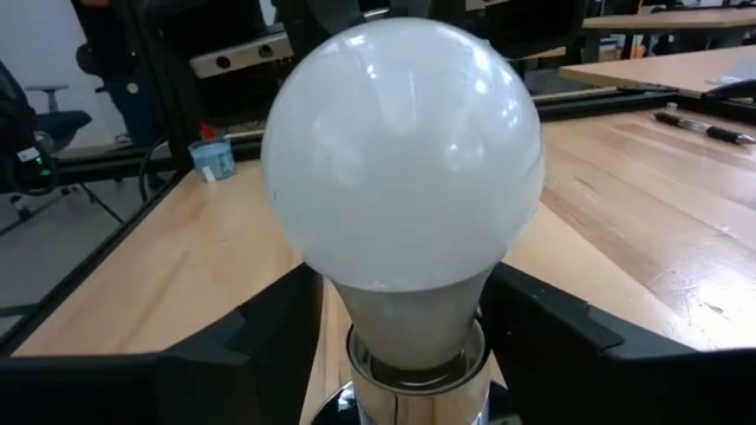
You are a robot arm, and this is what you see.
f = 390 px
In your own frame, how far and which ways do you need to move to touch the lightbulb near (402, 202)?
a) left: 0.7 cm / up: 3.6 cm / back: 4.0 cm
b) left: 0.7 cm / down: 3.6 cm / back: 4.0 cm
Answer: a
